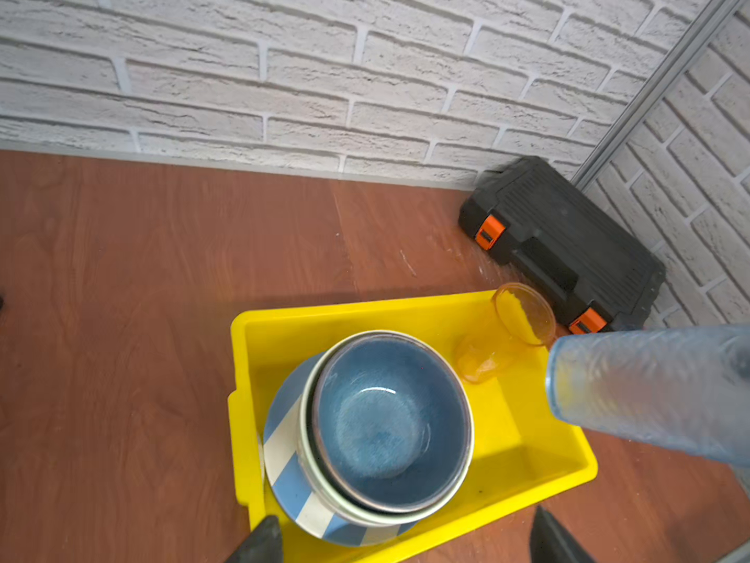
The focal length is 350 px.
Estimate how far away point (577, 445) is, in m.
0.426
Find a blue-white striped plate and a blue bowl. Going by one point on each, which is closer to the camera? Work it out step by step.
Blue-white striped plate: pixel (317, 520), depth ≈ 29.1 cm
Blue bowl: pixel (391, 420), depth ≈ 34.9 cm
Compare the depths: 29.1 < 34.9
Answer: blue-white striped plate
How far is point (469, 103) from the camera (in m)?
0.640
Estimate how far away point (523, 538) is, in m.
0.440
